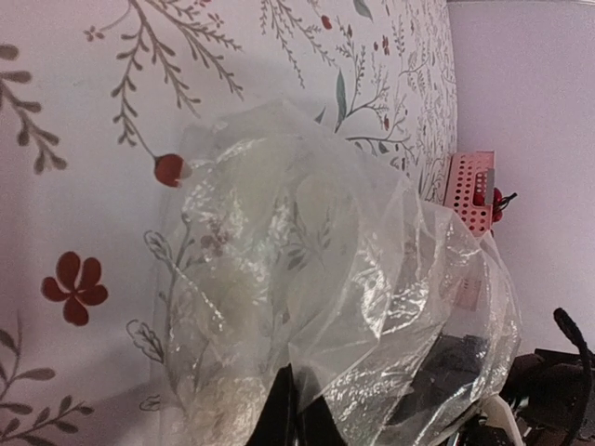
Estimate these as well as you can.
- Distance of the spot at pixel column 369, row 152 from the lens?
a: 19.0cm b: 4.3cm c: 40.0cm d: 9.1cm
- a
- For the spot at pixel column 453, row 71 and the spot at pixel column 118, row 311, which is farther from the camera?
a: the spot at pixel column 118, row 311 b: the spot at pixel column 453, row 71
- b
- I'd like to know the distance between the spot at pixel column 118, row 311 and the spot at pixel column 46, row 279.
- 2.1cm
- What's the spatial distance between the spot at pixel column 453, row 71 and the spot at pixel column 369, row 152?
a: 15.1cm b: 8.2cm c: 28.1cm d: 52.1cm
- d
- Estimate how far from the lens the spot at pixel column 485, row 17 is.
a: 53.1cm b: 20.2cm c: 12.5cm d: 32.8cm
- a
- How far away from the viewer does the spot at pixel column 46, row 279 sit?
a: 5.4cm b: 10.5cm
- a
